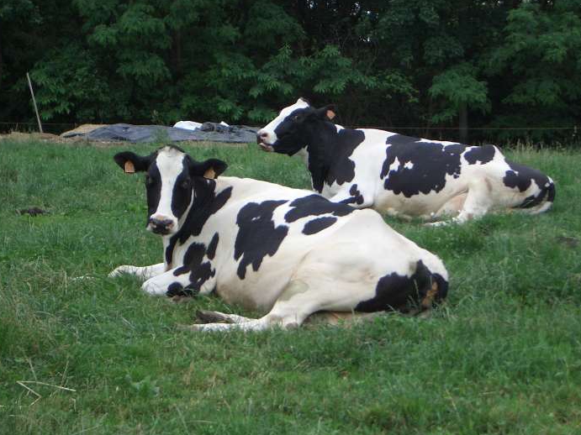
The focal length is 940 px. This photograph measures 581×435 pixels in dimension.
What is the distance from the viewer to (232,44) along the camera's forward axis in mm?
28998

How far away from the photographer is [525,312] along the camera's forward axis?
592cm

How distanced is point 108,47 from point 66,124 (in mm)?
4216

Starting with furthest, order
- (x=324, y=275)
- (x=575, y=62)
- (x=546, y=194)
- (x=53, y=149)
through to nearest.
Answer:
1. (x=575, y=62)
2. (x=53, y=149)
3. (x=546, y=194)
4. (x=324, y=275)

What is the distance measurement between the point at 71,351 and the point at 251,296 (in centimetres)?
168

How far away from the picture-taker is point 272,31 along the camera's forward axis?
2913 centimetres

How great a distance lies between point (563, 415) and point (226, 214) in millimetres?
3505

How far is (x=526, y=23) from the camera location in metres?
25.8

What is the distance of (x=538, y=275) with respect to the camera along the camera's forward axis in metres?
6.59

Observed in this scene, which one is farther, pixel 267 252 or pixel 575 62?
pixel 575 62

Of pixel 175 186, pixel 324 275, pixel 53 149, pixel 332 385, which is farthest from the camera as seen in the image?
pixel 53 149

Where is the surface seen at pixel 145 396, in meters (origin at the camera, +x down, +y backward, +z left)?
(0.91, -4.77, 0.74)

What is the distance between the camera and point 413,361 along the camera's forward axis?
509 cm

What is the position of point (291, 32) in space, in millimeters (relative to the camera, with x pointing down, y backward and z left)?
(-5868, -29626, -27)

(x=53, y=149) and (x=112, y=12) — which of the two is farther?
(x=112, y=12)

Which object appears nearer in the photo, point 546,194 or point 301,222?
point 301,222

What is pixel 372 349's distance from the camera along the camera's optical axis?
529 cm

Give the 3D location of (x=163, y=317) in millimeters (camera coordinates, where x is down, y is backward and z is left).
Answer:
(677, -6306, 855)

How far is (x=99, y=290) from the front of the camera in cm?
685

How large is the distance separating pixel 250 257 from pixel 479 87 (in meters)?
20.8

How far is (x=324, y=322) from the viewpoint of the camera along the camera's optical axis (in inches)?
235

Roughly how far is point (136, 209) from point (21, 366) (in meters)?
5.51

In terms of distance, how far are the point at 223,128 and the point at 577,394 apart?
642 inches
